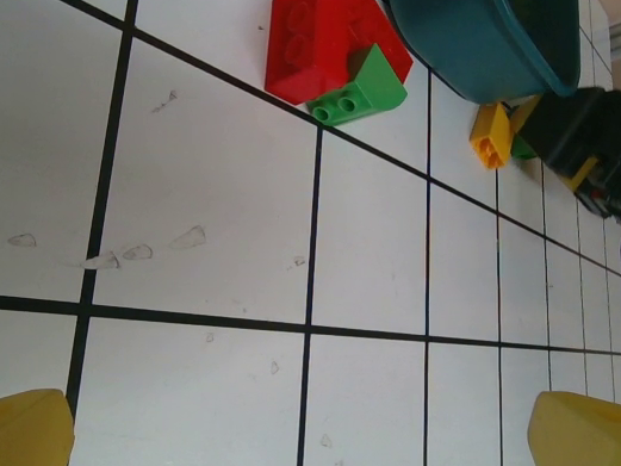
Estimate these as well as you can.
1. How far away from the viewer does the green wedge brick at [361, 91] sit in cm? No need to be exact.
21cm
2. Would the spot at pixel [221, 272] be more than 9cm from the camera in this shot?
Yep
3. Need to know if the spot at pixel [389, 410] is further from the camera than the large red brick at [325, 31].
Yep
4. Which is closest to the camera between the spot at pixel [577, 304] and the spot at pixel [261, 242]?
The spot at pixel [261, 242]
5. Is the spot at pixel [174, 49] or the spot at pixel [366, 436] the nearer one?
The spot at pixel [174, 49]
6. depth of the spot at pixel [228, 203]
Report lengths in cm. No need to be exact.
19cm
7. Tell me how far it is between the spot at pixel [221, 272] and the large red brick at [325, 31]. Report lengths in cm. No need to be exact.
11cm
